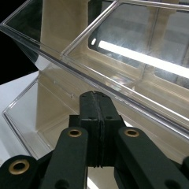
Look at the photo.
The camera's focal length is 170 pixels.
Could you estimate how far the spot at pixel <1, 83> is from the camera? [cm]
129.4 cm, roughly.

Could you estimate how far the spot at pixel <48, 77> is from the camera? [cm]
25.8 cm, roughly.

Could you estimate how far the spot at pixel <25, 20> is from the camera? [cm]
20.0 cm, roughly.

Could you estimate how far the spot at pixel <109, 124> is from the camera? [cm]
8.2 cm, roughly.

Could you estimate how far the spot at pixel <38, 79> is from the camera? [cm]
27.0 cm, roughly.

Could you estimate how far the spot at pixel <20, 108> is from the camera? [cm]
27.3 cm, roughly.

